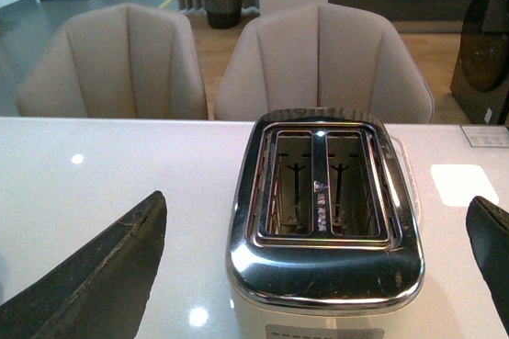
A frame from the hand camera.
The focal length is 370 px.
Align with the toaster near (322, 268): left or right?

My answer: right.

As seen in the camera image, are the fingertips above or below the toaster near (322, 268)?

In the camera image, the fingertips are above the toaster near (322, 268).

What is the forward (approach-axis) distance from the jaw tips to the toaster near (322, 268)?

Close to 3.8 in.

